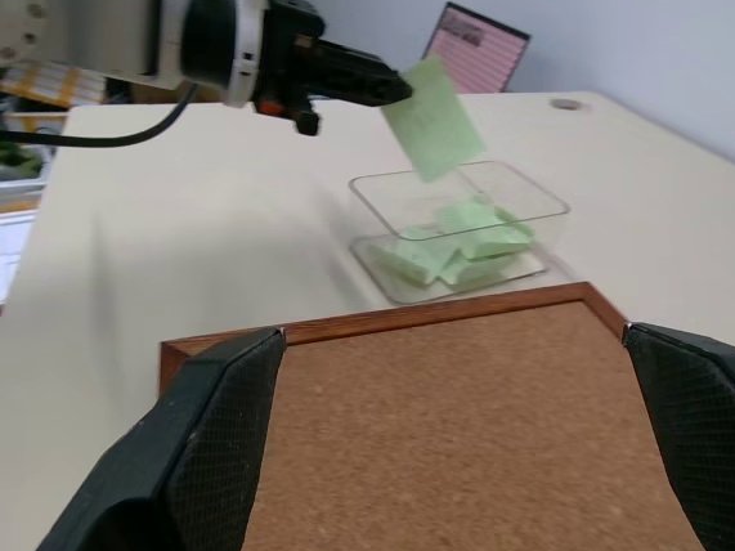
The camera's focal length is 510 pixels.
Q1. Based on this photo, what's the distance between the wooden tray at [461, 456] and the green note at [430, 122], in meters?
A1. Approx. 0.218 m.

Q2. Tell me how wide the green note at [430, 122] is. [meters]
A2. Approx. 0.050 m.

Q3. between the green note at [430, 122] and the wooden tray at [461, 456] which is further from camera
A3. The green note.

